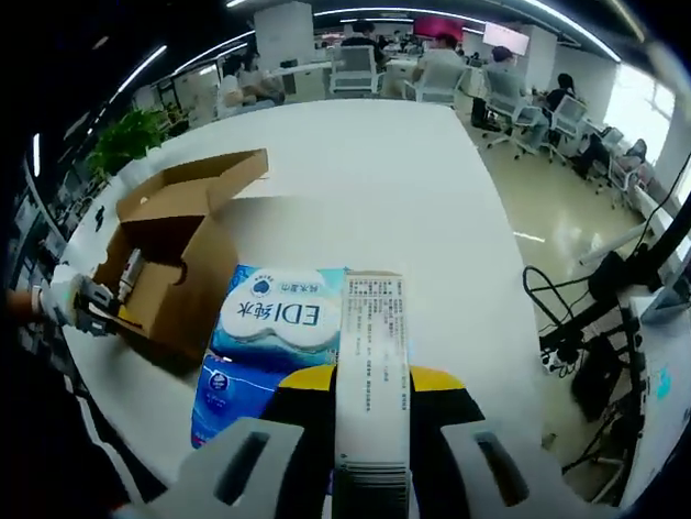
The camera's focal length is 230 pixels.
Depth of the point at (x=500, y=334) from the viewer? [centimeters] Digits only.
21
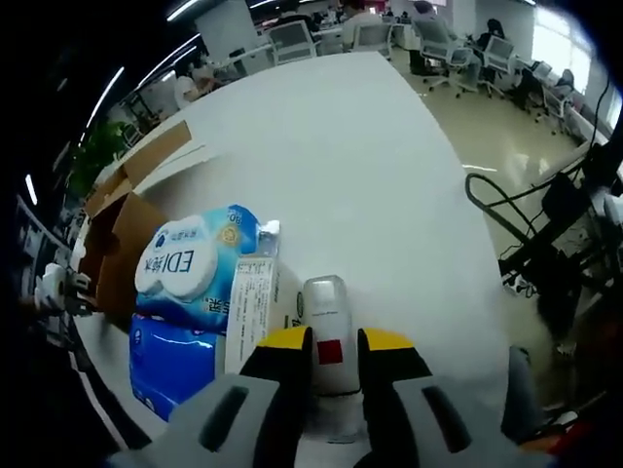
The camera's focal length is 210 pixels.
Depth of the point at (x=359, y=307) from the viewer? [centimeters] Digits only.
18
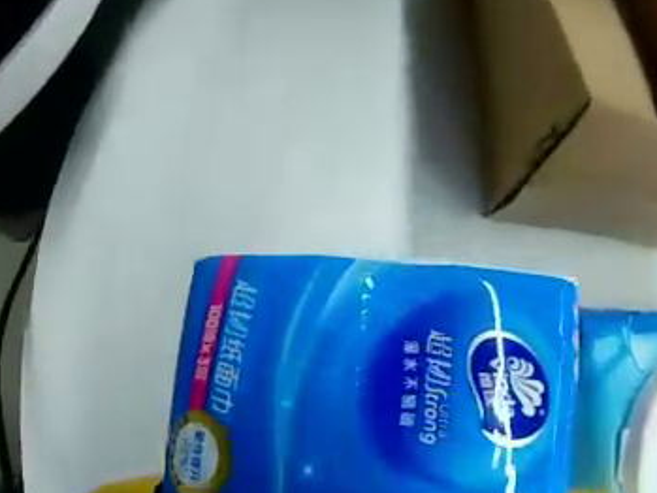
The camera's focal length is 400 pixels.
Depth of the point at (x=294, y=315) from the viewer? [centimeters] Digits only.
8
